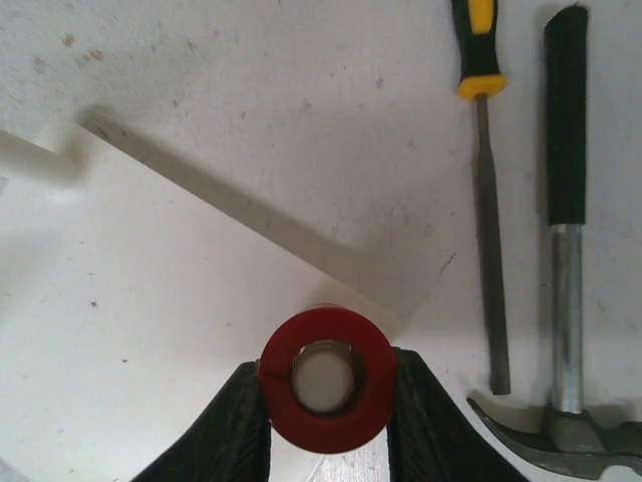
Which is the more distant of the red spring at (326, 435) and the spot at pixel (489, 379)? Reply in plain English.
Answer:
The spot at pixel (489, 379) is the farther one.
Seen from the camera, which is farther off, the spot at pixel (212, 392) or the white peg at (323, 380)? Reply in plain English.
Answer:
The spot at pixel (212, 392) is further away.
Need depth of the white base plate at (151, 302) from the camera. Reply in plain English.
Answer:
It's roughly 0.149 m from the lens.
What's the distance to the yellow-handled screwdriver at (482, 151) from the camera position? Reply in plain English.
Answer:
Somewhere near 0.154 m.
What distance is there between the white peg at (323, 380) and the hammer at (564, 252)? Reply in plain English.
Answer:
Around 0.109 m, point to point.
